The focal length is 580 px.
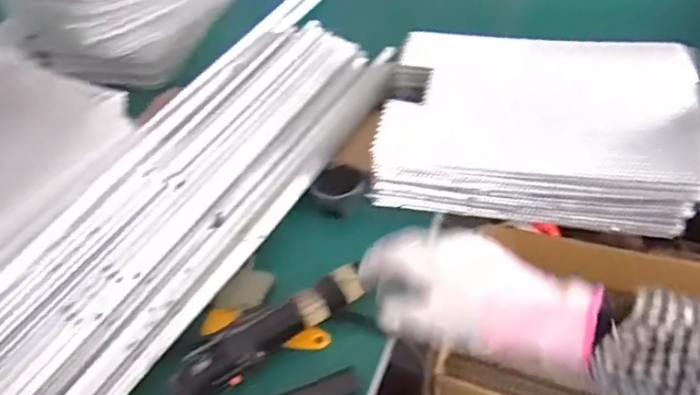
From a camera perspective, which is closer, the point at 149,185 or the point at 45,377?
the point at 45,377

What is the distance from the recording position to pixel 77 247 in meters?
0.591

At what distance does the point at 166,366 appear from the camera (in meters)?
0.549

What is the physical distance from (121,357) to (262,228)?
187 millimetres

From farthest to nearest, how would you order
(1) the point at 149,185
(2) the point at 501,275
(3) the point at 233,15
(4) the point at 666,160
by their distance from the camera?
(3) the point at 233,15
(1) the point at 149,185
(4) the point at 666,160
(2) the point at 501,275

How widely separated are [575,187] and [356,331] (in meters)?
0.282

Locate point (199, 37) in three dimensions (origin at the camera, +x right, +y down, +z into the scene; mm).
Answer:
(-251, -266, 977)

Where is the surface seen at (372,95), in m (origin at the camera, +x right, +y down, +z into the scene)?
(0.028, -0.126, 0.718)

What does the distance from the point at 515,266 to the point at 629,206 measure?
0.259m

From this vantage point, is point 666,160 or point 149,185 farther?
point 149,185

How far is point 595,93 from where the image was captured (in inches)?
25.85

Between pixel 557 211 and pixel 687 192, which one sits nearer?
pixel 687 192

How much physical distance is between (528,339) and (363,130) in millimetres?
389

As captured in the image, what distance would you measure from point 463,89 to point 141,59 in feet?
1.650

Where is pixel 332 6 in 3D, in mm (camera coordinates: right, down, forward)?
(-30, -325, 993)

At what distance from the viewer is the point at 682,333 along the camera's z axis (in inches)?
13.75

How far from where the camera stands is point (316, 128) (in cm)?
70.1

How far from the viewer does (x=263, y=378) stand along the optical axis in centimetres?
54.0

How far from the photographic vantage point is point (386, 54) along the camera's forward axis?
81.6cm

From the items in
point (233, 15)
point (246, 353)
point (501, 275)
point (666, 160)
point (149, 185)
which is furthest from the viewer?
point (233, 15)

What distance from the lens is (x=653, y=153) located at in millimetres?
595

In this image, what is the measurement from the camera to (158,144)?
0.679m

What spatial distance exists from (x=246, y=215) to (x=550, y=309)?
0.369 m
